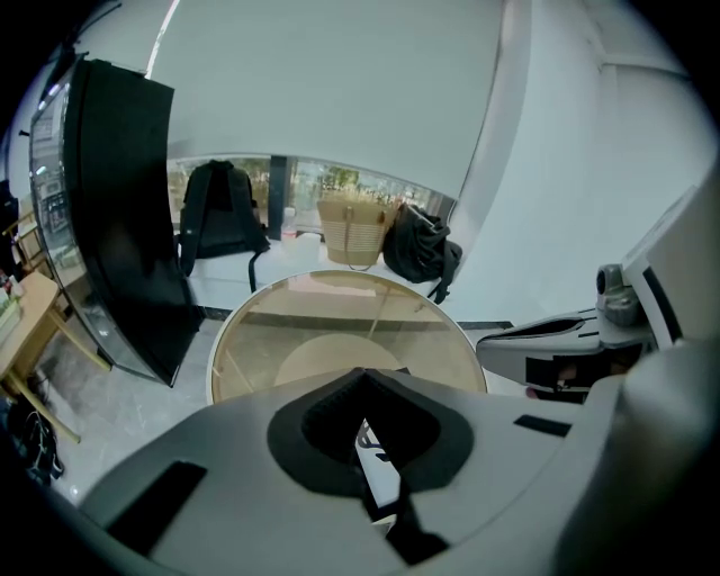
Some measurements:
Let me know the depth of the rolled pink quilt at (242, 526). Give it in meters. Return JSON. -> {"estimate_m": null}
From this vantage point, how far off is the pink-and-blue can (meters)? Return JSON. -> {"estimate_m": null}
what is distance of the black backpack at (219, 214) to the camera
Give it in meters. Return JSON. -> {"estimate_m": 0.515}
Distance from the spot at pixel (343, 232) to the black bag at (419, 250) (meters)? Return JSON. -> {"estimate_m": 0.304}
